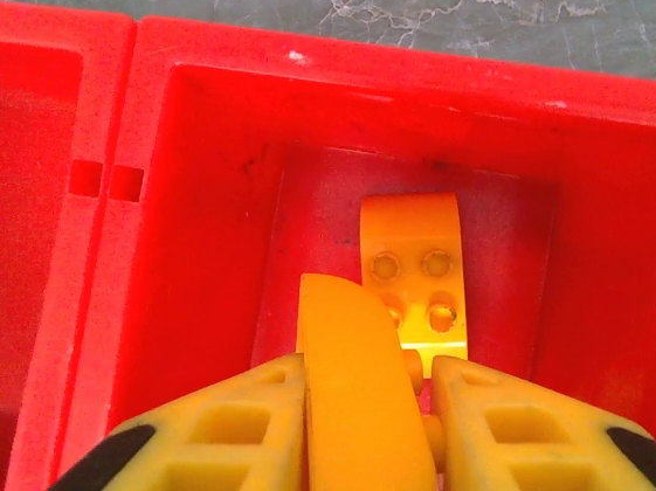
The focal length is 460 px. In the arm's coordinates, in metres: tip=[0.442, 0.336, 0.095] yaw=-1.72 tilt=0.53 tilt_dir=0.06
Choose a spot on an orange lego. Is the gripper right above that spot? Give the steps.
Orange lego: at (412, 244)
Going straight down, the gripper lands at: (380, 378)
Error right in the picture ~ 0.005 m
Error up in the picture ~ 0.026 m
Picture right, in the arm's axes = (cos(yaw), sin(yaw)) = (cos(-1.72), sin(-1.72)) = (-0.149, -0.989)
Picture up, in the arm's axes = (-sin(yaw), cos(yaw)) = (0.989, -0.149)
Move = error right * picture right + error up * picture up = 0.005 * (-0.149, -0.989) + 0.026 * (0.989, -0.149) = (0.025, -0.009) m
Goal = tip + move = (0.442, 0.336) + (0.025, -0.009) = (0.467, 0.327) m
Distance to move = sqrt(0.025**2 + (-0.009)**2) = 0.027 m
Lined up (within 0.02 m)? 0.027 >= 0.02, so no
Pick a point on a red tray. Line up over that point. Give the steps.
Red tray: at (601, 186)
Going straight down, the gripper lands at: (380, 378)
Error right in the picture ~ 0.055 m
Error up in the picture ~ 0.042 m
Picture right, in the arm's axes = (cos(yaw), sin(yaw)) = (cos(-1.72), sin(-1.72)) = (-0.149, -0.989)
Picture up, in the arm's axes = (-sin(yaw), cos(yaw)) = (0.989, -0.149)
Move = error right * picture right + error up * picture up = 0.055 * (-0.149, -0.989) + 0.042 * (0.989, -0.149) = (0.033, -0.061) m
Goal = tip + move = (0.442, 0.336) + (0.033, -0.061) = (0.475, 0.275) m
Distance to move = sqrt(0.033**2 + (-0.061)**2) = 0.069 m
Lined up to begin with (within 0.02 m)? 0.069 >= 0.02, so no
